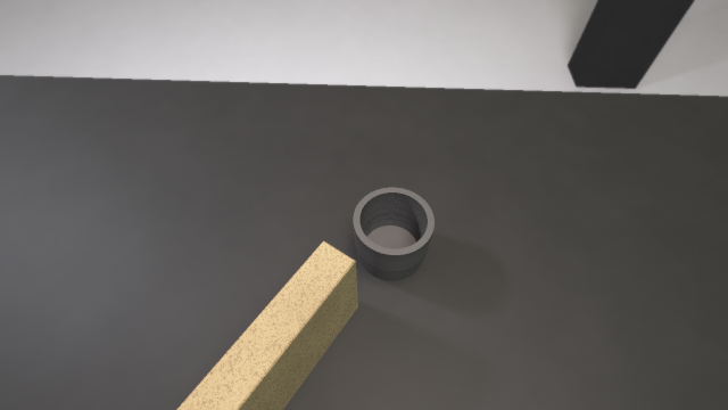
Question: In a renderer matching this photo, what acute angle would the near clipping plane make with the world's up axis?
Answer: 54 degrees

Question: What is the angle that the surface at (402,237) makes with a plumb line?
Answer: 90 degrees

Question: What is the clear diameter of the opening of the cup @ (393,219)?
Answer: 1.7 in

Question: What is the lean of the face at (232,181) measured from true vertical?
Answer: 90 degrees

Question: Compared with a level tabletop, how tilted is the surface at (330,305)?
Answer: 90 degrees

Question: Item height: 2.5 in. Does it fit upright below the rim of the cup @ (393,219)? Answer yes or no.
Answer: no

